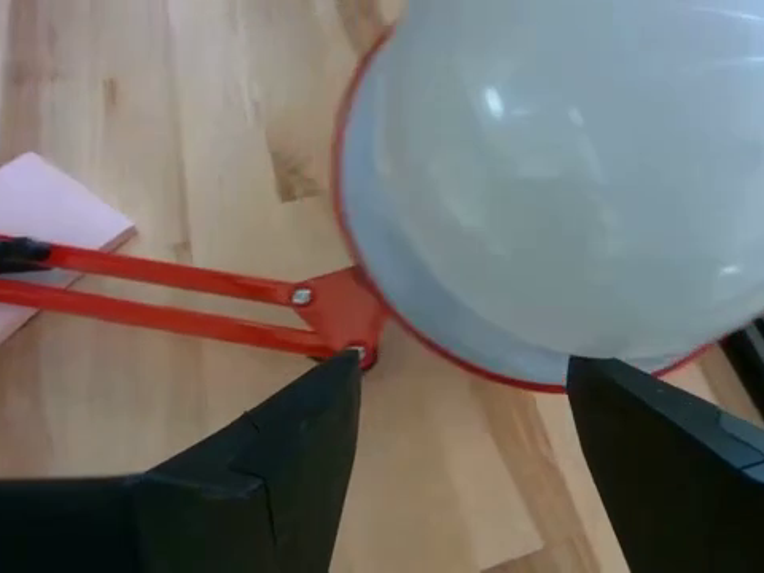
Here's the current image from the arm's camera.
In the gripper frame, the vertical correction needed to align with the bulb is 1.8 inches up.
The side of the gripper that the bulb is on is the right.
